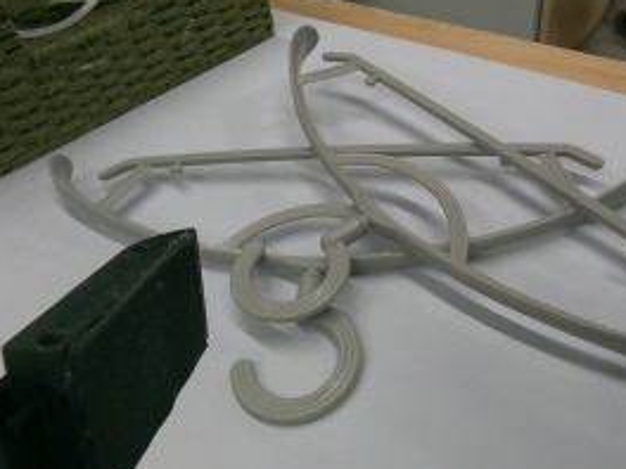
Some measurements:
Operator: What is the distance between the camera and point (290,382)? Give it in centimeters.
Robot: around 25.3 centimeters
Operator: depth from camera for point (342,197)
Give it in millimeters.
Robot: around 344 millimeters
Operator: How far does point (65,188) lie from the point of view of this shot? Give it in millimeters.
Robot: around 371 millimeters
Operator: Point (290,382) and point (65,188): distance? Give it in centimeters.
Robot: around 22.0 centimeters
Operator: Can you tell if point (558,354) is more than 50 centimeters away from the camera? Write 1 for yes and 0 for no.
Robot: 0
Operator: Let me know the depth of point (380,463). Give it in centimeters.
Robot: around 21.7 centimeters
